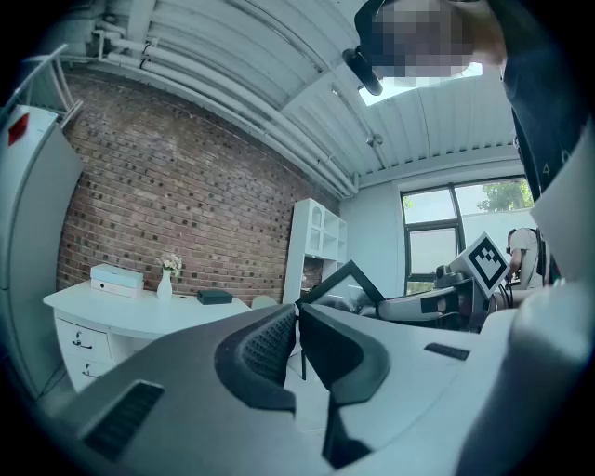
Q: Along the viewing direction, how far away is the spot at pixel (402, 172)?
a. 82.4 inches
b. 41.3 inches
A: a
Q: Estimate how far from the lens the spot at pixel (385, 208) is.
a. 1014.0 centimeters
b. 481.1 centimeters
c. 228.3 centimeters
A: c
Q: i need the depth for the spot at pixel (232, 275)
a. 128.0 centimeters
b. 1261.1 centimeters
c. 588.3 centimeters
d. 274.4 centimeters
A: a
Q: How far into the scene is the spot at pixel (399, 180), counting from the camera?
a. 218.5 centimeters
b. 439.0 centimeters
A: a
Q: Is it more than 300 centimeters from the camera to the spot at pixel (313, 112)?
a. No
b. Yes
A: a
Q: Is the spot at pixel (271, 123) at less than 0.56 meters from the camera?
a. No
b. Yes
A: a
